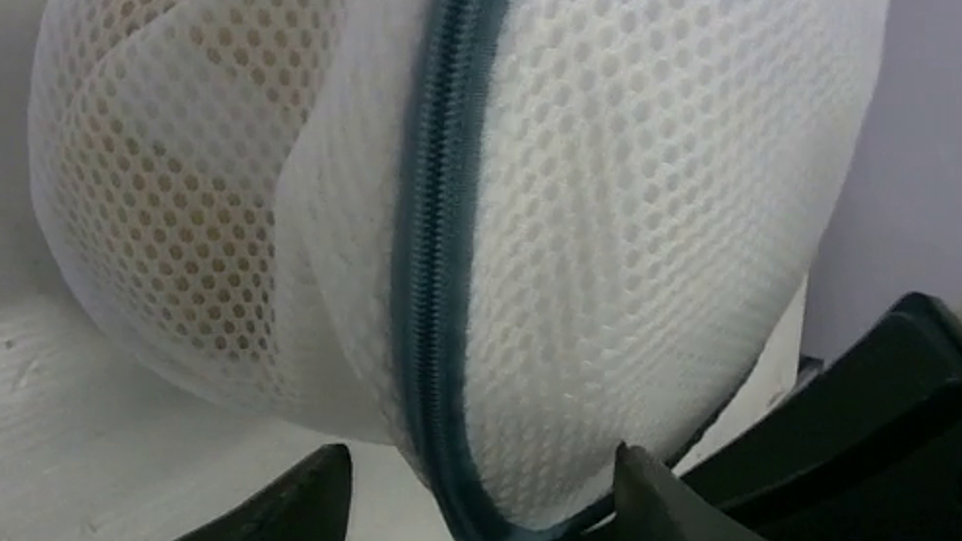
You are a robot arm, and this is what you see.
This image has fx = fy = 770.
- Is the bra at pixel (192, 109) less than 40mm from the gripper's fingertips?
[A] Yes
[B] No
- B
